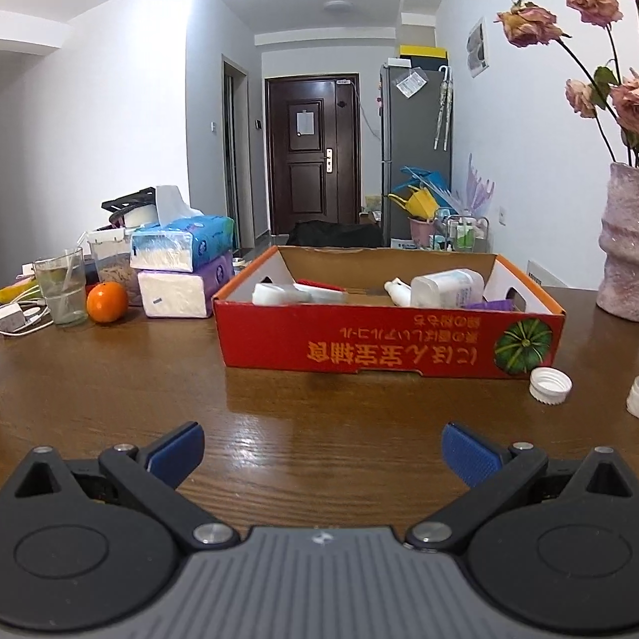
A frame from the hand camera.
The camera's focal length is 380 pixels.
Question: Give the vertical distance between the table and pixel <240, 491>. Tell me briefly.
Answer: Measured up from the table, pixel <240, 491> is at 0 mm.

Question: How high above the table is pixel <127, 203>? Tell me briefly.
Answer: Relative to the table, the height of pixel <127, 203> is 163 mm.

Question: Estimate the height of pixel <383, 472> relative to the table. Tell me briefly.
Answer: Pixel <383, 472> is 0 mm above the table.

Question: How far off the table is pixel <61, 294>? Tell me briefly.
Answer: Relative to the table, the height of pixel <61, 294> is 53 mm.

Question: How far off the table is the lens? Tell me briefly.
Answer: The camera is 184 mm above the table.

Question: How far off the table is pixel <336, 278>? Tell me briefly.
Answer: Pixel <336, 278> is 28 mm above the table.

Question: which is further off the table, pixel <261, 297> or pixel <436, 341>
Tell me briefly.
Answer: The one that's higher is pixel <261, 297>.

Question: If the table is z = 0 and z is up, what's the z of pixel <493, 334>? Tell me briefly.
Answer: Relative to the table, the height of pixel <493, 334> is 50 mm.

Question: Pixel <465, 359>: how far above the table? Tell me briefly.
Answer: Measured up from the table, pixel <465, 359> is at 23 mm.

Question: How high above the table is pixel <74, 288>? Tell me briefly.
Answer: Relative to the table, the height of pixel <74, 288> is 56 mm.

